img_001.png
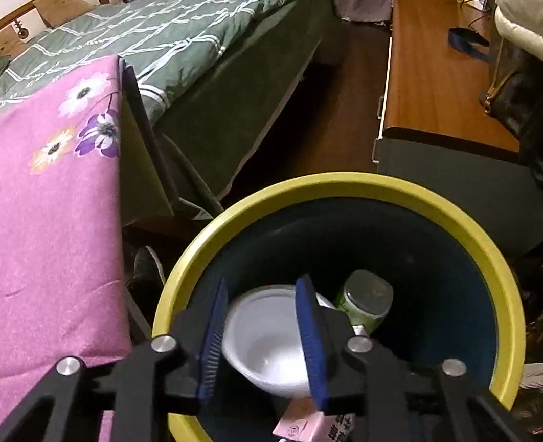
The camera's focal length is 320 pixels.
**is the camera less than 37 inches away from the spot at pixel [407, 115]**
yes

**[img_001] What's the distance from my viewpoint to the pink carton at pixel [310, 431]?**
8.0 inches

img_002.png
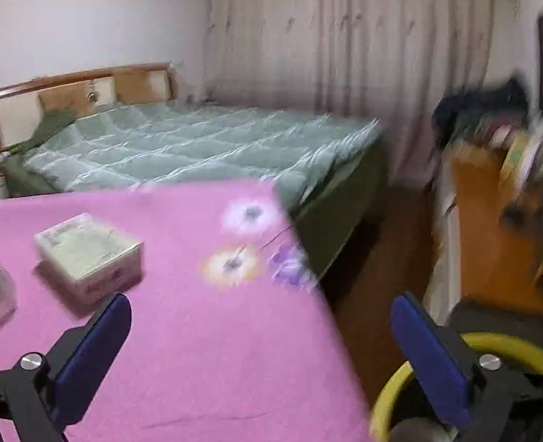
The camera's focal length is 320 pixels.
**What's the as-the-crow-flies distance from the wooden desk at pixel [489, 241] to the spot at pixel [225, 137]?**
53.1 inches

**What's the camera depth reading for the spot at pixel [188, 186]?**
17.0 inches

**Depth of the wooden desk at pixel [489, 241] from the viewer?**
26.7 inches

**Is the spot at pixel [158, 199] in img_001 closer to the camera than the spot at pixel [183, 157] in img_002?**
yes

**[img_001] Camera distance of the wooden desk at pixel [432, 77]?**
21.6 inches

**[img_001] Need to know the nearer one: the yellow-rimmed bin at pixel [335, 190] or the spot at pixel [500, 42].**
the yellow-rimmed bin at pixel [335, 190]

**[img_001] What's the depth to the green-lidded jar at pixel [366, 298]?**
11.0 inches

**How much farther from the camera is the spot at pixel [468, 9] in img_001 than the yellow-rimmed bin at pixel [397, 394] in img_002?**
26.0 inches

